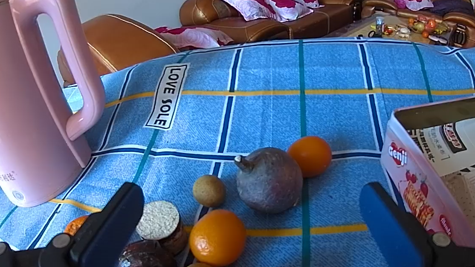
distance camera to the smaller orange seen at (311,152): 19.9 cm.
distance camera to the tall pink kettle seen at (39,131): 19.4 cm.
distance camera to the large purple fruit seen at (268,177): 16.6 cm.
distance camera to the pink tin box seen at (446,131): 21.2 cm.
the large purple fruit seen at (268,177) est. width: 4.5 cm.
